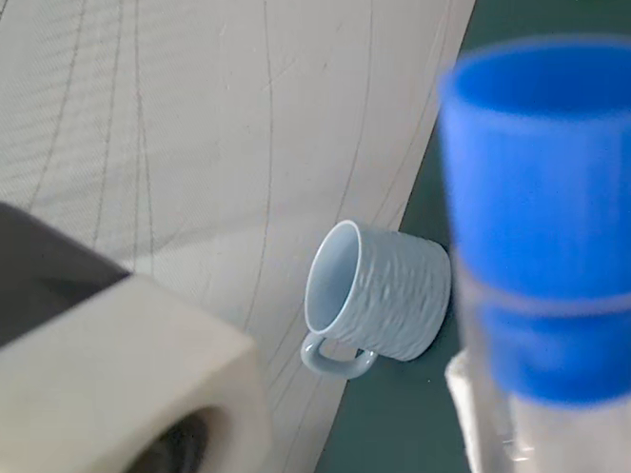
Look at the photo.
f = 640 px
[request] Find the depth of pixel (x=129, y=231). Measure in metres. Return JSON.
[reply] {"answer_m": 0.64}
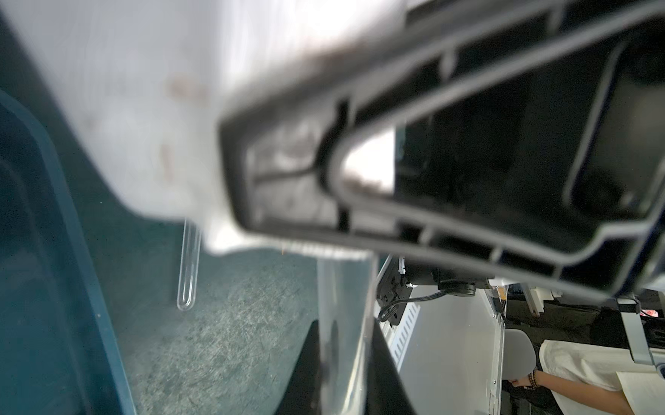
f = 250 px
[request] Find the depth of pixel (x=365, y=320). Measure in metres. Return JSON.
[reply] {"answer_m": 0.08}
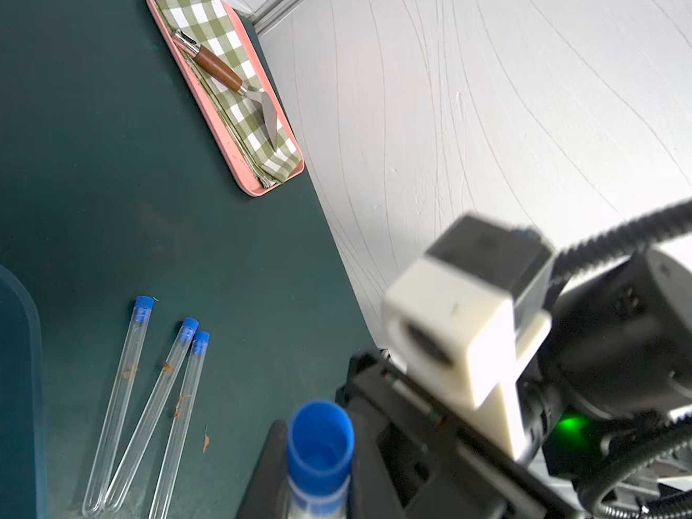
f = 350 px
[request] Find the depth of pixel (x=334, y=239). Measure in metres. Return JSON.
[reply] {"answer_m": 0.77}
